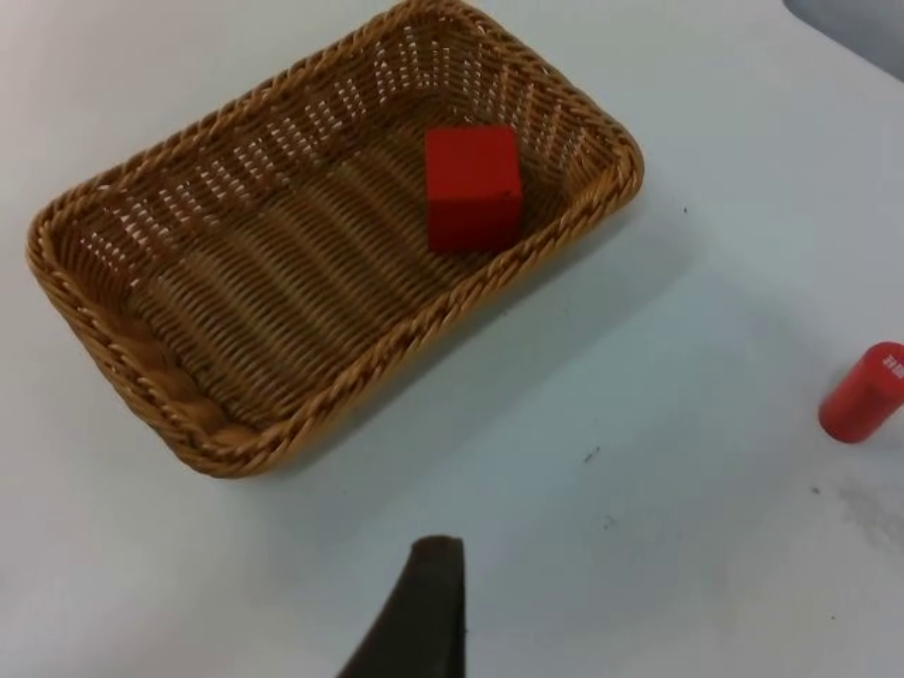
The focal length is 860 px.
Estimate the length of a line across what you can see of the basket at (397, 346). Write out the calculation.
Actual size ≈ 29.6 cm
Edges: (107, 377), (537, 54)
Apparent size = √((537 - 107)² + (377 - 54)²) = 538 px
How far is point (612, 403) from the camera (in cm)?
46.4
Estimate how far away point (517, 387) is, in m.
0.469
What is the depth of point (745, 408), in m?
0.462
